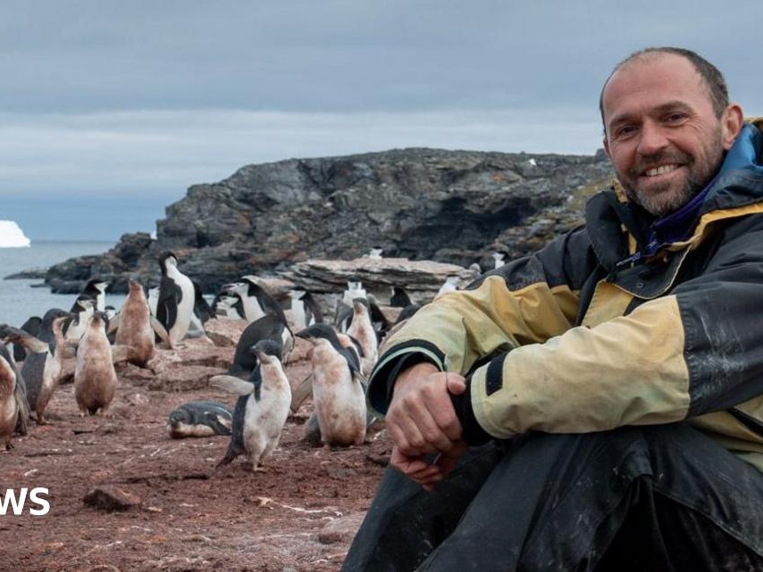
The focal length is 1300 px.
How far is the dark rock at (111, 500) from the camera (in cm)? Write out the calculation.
Opposite edges: (83, 496), (140, 504)
True span ≈ 26.2 cm
Span in the image = √((140 - 83)² + (504 - 496)²) = 58 px
Distance from the camera = focal length · true span / span in the image = 1300 · 26.2 / 58 = 587.2 cm
